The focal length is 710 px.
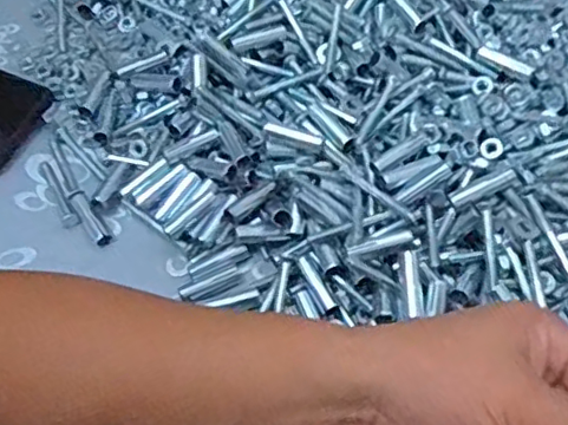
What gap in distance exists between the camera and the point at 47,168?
47.6 centimetres

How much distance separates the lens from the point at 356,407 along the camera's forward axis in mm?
321

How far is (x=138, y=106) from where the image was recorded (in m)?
0.490

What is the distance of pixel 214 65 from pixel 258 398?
0.816 feet

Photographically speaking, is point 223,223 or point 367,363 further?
point 223,223

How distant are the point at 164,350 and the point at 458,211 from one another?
19.2 cm

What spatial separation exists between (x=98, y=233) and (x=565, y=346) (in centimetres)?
27.9

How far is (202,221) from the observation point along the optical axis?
445mm

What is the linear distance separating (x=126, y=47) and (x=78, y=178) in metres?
0.118

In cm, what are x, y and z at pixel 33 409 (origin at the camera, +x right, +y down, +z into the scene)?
(-11.5, 9.0, 31.6)

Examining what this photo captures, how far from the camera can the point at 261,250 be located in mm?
444

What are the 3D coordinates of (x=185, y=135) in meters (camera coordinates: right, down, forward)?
(-0.066, -0.052, 0.469)

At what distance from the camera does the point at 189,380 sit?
0.324 m

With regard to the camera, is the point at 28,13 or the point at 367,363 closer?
the point at 367,363

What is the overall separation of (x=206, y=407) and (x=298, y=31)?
0.925 ft

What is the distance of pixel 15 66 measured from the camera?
1.704 feet

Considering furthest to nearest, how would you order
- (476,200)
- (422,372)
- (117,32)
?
(117,32), (476,200), (422,372)

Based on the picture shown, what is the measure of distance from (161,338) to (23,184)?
19.6 centimetres

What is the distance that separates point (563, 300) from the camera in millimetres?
401

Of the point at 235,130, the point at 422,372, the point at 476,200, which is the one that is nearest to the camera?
the point at 422,372

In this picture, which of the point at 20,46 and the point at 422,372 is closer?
the point at 422,372

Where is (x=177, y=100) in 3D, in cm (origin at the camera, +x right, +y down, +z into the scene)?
(-7.3, -7.6, 47.9)

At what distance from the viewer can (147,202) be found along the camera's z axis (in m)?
0.459
